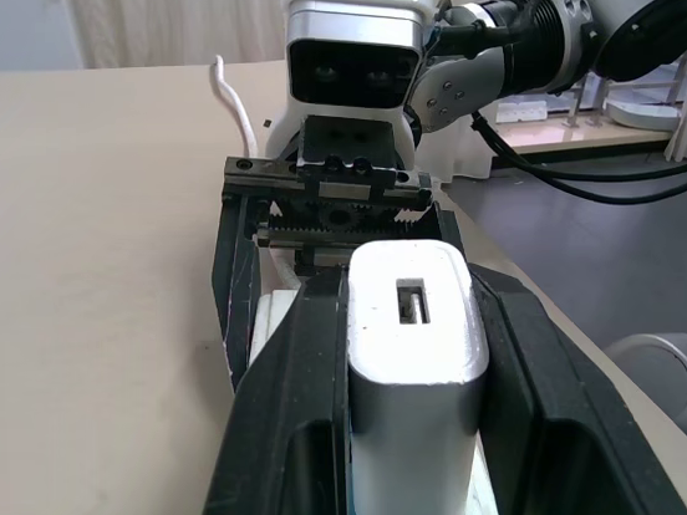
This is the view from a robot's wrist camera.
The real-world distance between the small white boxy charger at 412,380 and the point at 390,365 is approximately 4 mm.
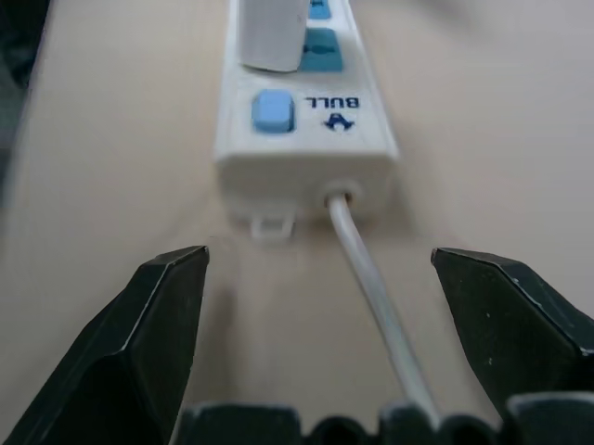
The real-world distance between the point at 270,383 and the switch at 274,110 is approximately 80 mm.
